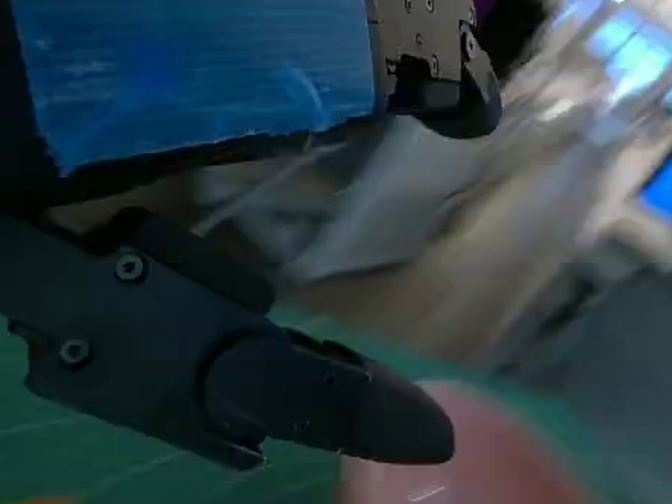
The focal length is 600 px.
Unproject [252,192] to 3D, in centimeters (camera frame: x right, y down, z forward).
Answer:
(-19.5, -14.3, 142.3)

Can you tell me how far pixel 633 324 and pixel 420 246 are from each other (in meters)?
1.322

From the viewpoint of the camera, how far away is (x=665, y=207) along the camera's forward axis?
1134 millimetres

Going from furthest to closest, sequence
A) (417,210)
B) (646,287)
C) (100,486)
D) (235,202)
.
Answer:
(417,210), (235,202), (646,287), (100,486)

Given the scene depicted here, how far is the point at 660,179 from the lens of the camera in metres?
1.128

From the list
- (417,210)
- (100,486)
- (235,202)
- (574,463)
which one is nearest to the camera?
(100,486)

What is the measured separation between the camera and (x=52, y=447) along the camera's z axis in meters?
0.338

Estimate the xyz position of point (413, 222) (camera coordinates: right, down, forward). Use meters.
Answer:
(0.271, -0.104, 2.056)

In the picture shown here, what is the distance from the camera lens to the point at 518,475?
16.36 inches

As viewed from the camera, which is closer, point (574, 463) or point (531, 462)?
point (531, 462)

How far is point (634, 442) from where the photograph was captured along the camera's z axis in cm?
108.5

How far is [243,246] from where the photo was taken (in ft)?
5.328

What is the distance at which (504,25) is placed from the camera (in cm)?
176.6

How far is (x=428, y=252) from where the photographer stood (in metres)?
2.458

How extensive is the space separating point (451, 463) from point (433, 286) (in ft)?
6.087

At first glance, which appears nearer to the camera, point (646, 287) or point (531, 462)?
point (531, 462)

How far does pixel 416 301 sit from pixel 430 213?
0.320 meters

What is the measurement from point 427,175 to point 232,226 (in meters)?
0.622

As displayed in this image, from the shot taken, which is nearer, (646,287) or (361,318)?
(646,287)

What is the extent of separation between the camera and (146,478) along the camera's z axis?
1.154 feet

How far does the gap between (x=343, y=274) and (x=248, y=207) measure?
0.494 metres

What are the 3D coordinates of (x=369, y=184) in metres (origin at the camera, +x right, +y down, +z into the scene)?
(0.094, -0.187, 1.634)

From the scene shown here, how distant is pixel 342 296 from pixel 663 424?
1.019m
